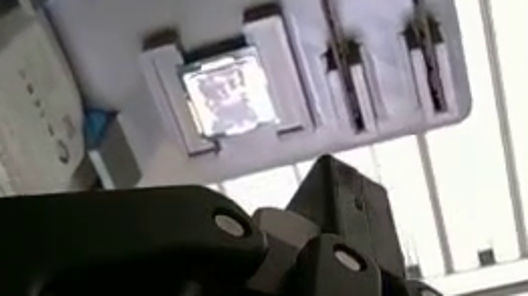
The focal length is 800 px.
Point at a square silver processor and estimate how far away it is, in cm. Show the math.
Pixel: (226, 85)
Opposite edges: (189, 107), (269, 84)
Size in pixels = √((269 - 189)² + (107 - 84)²) = 83 px
Actual size ≈ 3.7 cm
Depth = focal length × actual size / size in pixels = 800 × 3.7 / 83 = 35.7 cm
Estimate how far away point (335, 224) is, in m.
0.133
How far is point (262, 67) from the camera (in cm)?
34.6
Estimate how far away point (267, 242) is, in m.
0.113
